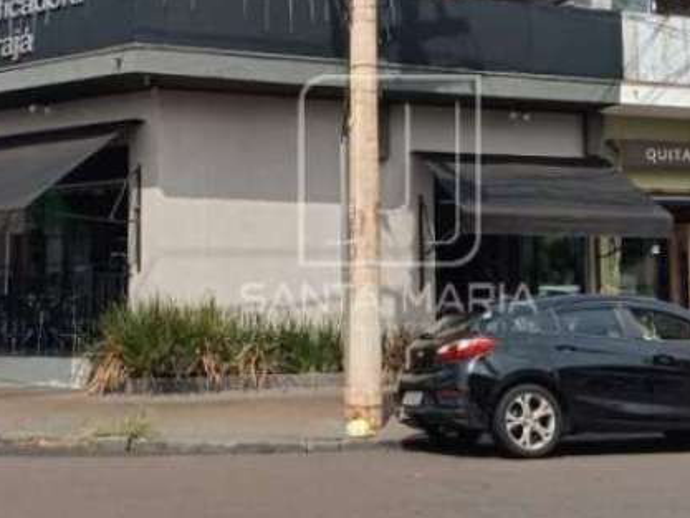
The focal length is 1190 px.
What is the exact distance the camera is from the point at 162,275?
1703cm

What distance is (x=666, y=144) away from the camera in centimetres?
1939

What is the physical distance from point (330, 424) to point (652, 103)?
8326mm

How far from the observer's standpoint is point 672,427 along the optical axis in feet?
38.5

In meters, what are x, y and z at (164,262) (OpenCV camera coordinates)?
(-2.56, 0.04, 17.03)

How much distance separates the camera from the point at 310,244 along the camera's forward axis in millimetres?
17821

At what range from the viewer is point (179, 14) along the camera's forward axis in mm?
16288

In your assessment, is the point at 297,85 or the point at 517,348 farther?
the point at 297,85

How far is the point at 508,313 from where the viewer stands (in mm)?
11649

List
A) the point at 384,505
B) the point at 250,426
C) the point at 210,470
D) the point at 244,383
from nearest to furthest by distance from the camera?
the point at 384,505 < the point at 210,470 < the point at 250,426 < the point at 244,383

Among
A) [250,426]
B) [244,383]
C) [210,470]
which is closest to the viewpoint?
[210,470]

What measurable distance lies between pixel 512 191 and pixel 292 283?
3522 mm

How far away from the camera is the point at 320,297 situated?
1780 centimetres

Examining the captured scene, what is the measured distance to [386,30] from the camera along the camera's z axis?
17154 mm

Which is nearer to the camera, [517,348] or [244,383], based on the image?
[517,348]

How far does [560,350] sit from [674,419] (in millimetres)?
1383

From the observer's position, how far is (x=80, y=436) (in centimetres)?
1269

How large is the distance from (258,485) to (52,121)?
10.1m

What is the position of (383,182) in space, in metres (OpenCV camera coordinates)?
(0.58, -1.15, 18.02)

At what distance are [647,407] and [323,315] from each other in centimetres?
693

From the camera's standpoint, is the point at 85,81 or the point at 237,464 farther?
the point at 85,81

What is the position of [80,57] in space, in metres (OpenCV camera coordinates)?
(-3.70, -2.82, 16.68)

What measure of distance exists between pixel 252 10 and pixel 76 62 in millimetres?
2558
